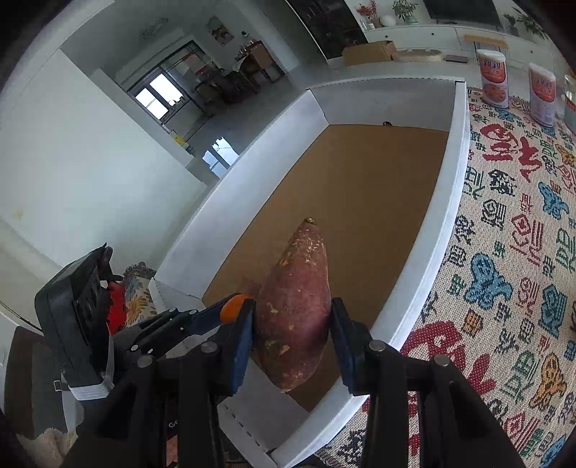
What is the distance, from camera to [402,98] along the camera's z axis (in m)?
0.263

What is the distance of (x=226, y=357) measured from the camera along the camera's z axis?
7.3cm

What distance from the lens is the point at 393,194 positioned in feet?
0.861

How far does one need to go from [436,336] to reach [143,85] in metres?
5.670

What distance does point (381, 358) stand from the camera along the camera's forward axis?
7.0 cm

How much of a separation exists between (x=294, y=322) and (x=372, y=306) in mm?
140

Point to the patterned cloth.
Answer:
(511, 252)

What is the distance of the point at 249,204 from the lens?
36.4 cm

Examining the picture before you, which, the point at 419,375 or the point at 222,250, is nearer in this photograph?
the point at 419,375

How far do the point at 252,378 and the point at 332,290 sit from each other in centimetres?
14.2

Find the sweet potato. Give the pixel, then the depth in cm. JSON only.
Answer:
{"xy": [295, 310], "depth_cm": 10.3}

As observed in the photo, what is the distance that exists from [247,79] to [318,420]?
4.388 metres

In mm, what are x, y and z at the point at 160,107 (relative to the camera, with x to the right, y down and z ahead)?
(-2900, -3110, 3528)

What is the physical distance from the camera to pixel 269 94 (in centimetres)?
284.0

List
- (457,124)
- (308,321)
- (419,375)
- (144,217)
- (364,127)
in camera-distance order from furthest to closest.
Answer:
(144,217), (364,127), (457,124), (308,321), (419,375)

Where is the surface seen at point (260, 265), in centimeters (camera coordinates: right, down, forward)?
(-4.5, 2.6, 32.0)

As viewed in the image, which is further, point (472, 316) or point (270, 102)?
point (270, 102)

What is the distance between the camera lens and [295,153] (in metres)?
0.395

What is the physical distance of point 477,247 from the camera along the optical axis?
6.93 inches
